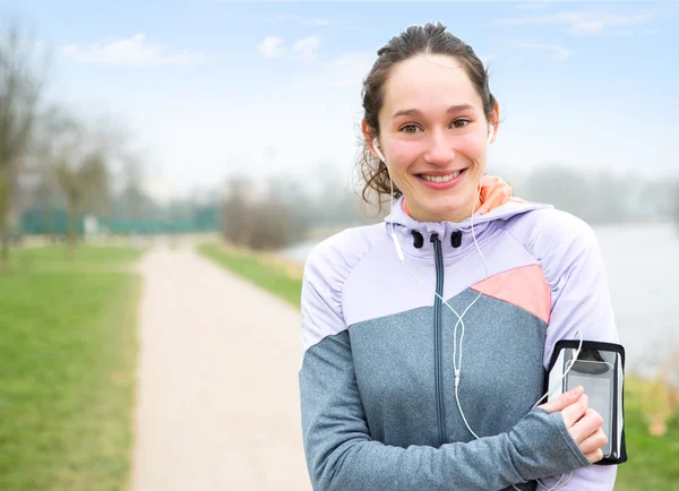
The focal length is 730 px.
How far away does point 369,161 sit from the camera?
69.3 inches

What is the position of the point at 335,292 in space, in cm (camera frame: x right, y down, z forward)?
(-1, 10, 157)

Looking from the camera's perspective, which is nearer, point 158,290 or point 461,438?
point 461,438

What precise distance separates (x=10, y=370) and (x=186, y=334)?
7.68ft

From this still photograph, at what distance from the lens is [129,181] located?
31406 millimetres

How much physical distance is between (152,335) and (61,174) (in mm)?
14646

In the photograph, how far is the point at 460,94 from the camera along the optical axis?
1.42m

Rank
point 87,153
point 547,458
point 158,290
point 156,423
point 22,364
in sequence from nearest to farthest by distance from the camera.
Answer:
1. point 547,458
2. point 156,423
3. point 22,364
4. point 158,290
5. point 87,153

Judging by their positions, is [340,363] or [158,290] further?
[158,290]

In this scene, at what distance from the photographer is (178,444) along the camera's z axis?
4.85 metres

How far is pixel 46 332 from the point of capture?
8969mm

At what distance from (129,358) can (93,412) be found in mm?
1981

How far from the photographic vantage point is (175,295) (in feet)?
41.7

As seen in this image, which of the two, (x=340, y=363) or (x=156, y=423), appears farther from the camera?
(x=156, y=423)

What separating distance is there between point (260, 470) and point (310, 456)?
3096mm

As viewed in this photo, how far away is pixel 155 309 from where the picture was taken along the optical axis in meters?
11.0

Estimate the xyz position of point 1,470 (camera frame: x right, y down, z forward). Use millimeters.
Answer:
(-2029, 1349, 4371)

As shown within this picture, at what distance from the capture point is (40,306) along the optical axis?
36.5ft

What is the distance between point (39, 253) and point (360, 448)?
2505 cm

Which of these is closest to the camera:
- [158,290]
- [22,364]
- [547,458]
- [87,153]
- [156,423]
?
[547,458]

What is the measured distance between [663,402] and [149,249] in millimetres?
27525

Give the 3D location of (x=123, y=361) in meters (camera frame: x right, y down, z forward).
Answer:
(-2.17, 1.17, 7.34)

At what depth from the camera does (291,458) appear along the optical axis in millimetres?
4613
